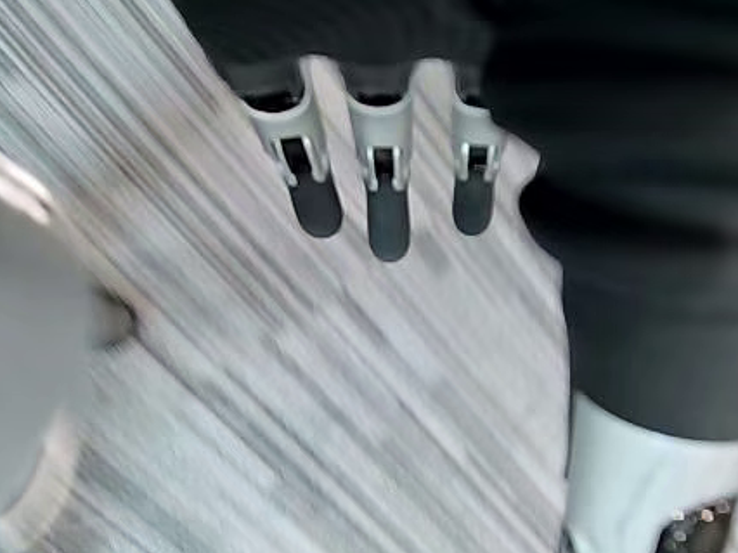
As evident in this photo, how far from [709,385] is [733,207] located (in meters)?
0.022

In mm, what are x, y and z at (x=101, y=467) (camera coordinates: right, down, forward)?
(-252, 183, 524)

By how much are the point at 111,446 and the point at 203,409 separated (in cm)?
8.5

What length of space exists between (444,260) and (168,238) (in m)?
0.287

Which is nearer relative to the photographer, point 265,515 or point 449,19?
point 449,19

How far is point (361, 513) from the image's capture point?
57.3cm

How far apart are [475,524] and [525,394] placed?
0.561 ft

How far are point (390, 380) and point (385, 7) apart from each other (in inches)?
21.55

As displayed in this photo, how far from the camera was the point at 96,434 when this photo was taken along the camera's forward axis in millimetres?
525

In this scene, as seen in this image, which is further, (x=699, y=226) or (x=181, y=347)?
(x=181, y=347)

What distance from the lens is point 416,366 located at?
1.969 feet

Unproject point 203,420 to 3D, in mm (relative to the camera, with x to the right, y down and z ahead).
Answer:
(-165, 146, 547)

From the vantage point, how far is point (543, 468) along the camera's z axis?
2.067ft

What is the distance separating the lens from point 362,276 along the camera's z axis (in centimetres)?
59.4

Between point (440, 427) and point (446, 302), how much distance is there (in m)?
0.148

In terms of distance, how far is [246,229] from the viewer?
56.8 centimetres

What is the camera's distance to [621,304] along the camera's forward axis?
0.057 meters

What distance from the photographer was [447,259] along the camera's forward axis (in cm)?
62.0

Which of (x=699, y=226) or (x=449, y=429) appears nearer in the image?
(x=699, y=226)

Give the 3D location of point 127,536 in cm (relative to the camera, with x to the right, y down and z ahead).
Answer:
(-23.3, 25.4, 52.5)

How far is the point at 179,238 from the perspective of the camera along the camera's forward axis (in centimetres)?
55.0
